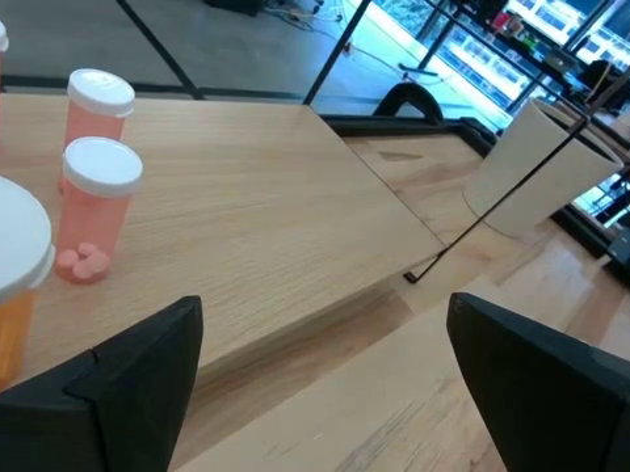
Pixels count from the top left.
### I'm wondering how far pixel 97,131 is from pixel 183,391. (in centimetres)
13 centimetres.

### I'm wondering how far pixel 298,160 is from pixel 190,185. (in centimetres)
11 centimetres.

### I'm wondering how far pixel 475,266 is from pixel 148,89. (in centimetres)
192 centimetres.

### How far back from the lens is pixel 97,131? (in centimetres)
18 centimetres.

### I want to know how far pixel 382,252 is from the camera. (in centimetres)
32 centimetres.

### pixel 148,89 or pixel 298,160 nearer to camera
Pixel 298,160.

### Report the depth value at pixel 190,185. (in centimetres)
26 centimetres.

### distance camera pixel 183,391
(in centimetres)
9 centimetres.

